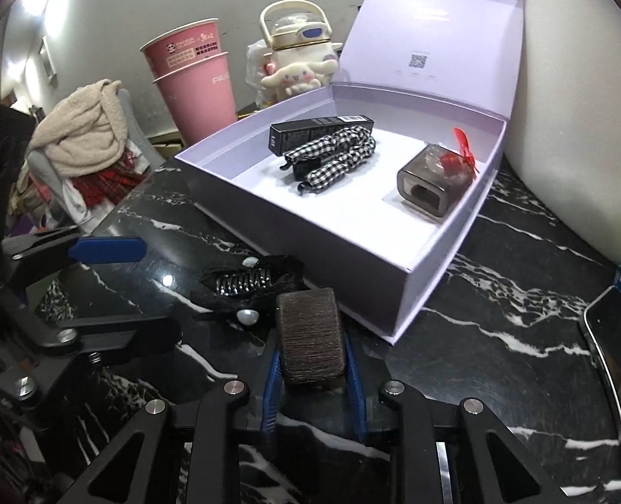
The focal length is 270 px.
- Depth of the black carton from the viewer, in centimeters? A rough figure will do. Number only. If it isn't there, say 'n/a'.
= 22
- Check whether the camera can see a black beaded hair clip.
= Yep.
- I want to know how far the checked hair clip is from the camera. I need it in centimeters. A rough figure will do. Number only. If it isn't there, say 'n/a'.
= 22
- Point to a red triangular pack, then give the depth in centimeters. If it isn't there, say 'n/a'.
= n/a
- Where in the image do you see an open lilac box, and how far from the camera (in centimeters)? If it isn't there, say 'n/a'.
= (410, 274), 9 cm
